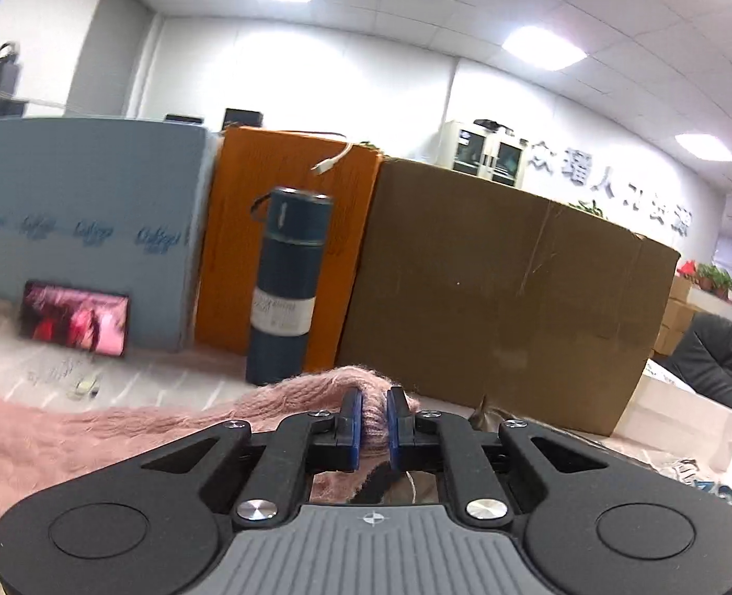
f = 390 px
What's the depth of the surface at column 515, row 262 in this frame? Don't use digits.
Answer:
Four hundred one millimetres
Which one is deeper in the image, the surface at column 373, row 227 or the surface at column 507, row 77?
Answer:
The surface at column 507, row 77
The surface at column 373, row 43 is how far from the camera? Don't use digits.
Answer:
Three thousand three hundred twenty-seven millimetres
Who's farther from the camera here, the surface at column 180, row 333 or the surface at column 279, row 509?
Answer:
The surface at column 180, row 333
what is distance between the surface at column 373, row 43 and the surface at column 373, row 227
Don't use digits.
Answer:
Three thousand eight hundred twenty-four millimetres
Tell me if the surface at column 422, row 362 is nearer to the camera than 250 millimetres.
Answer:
No
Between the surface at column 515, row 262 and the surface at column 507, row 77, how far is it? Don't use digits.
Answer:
Three thousand nine hundred seventy-four millimetres
